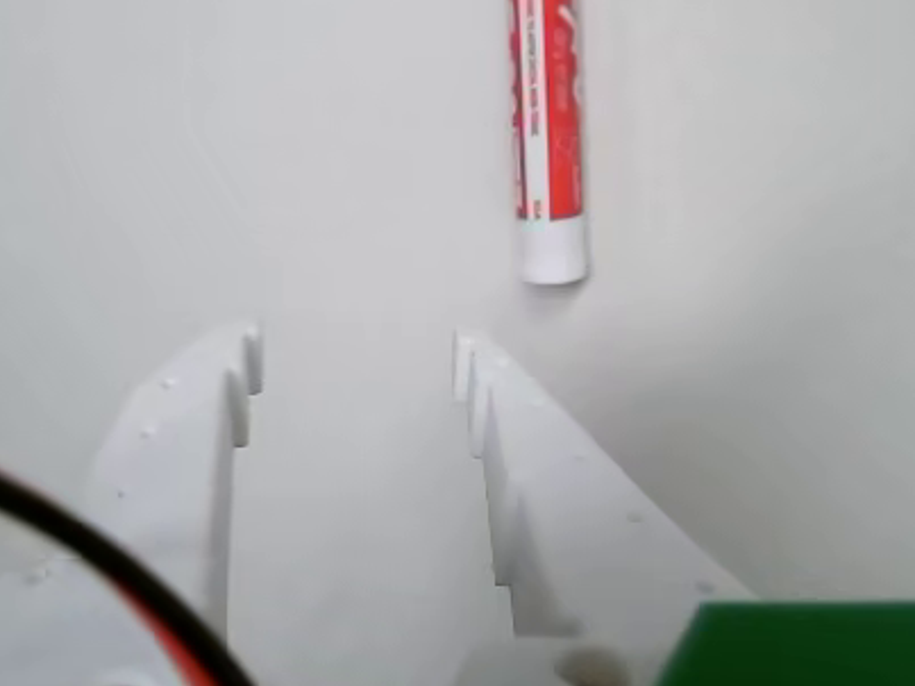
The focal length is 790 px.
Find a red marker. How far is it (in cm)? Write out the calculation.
Location: (546, 44)
Edge pixels: (509, 36), (577, 34)
Size in the image = sqrt((577 - 509)^2 + (36 - 34)^2) = 68 px
True size ≈ 1.6 cm
Depth = focal length * true size / size in the image = 790 * 1.6 / 68 = 18.6 cm
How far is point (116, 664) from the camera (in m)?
0.07
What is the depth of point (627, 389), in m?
0.21
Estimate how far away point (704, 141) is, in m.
0.20
